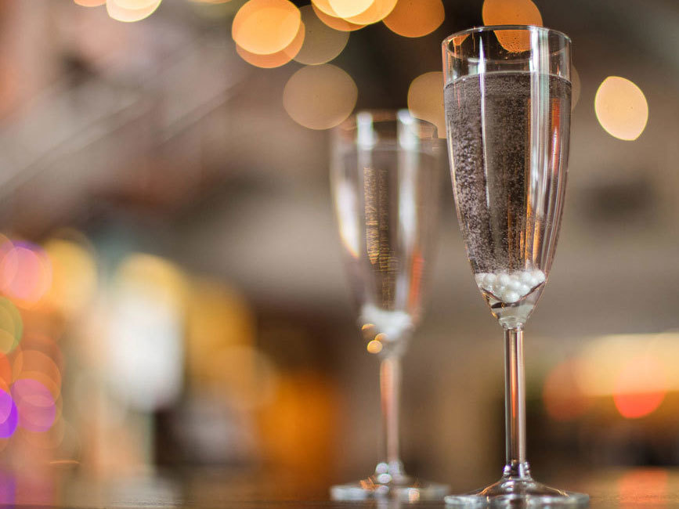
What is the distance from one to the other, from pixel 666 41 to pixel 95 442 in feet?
12.9

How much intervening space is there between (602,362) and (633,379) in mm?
268

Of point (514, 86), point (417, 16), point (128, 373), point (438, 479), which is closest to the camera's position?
point (514, 86)

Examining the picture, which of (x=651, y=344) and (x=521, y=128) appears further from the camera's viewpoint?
(x=651, y=344)

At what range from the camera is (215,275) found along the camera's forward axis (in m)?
5.65

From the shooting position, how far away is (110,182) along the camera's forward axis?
3.85m

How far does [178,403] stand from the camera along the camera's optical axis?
580 cm

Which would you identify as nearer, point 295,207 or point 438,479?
point 438,479

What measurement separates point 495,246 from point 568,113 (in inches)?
4.1

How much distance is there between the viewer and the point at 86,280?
16.2ft

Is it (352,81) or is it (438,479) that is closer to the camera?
(438,479)

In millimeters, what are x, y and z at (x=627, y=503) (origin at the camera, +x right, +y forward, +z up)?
(166, 473, -144)

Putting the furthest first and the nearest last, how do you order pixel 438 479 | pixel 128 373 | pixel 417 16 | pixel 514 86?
pixel 128 373, pixel 417 16, pixel 438 479, pixel 514 86

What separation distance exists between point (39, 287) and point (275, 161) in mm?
1826

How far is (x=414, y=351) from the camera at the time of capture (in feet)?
19.8

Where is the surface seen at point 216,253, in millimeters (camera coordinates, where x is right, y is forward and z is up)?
(-842, 5626, 8)

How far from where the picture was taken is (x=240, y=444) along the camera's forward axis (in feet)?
18.8

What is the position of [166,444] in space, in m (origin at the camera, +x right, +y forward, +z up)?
(-1.17, 5.56, -1.29)

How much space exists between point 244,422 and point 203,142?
214 cm

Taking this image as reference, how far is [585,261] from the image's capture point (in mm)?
5353

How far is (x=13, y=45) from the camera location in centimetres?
376

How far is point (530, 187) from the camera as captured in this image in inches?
20.8

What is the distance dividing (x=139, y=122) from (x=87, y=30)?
0.58 metres
